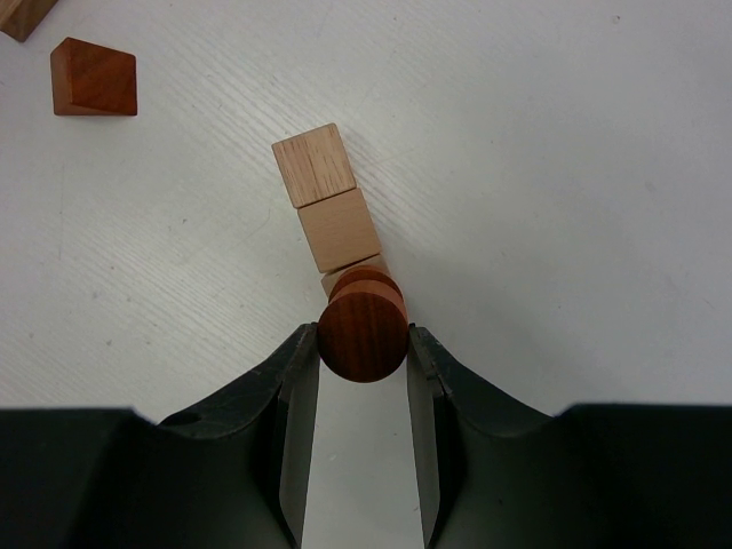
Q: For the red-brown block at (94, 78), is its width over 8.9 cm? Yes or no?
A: no
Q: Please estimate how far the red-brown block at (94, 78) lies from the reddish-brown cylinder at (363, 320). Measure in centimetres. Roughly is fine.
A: That's roughly 18 cm.
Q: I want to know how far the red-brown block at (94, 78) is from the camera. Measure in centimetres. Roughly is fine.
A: Depth: 21 cm.
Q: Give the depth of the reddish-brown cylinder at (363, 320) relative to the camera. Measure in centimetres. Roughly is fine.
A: About 14 cm from the camera.
